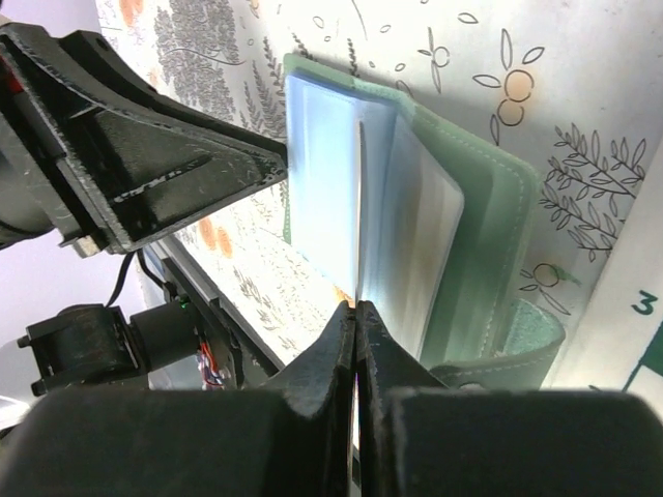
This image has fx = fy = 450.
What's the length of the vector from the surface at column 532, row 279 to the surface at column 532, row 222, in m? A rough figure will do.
Roughly 0.02 m.

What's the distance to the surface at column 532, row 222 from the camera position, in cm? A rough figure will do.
Roughly 14 cm.

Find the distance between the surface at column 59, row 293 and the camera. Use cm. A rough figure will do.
Roughly 72 cm.

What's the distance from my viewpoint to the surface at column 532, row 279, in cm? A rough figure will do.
Roughly 14 cm.

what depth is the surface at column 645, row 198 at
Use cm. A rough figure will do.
Roughly 11 cm.

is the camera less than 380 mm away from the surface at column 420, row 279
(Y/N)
Y.

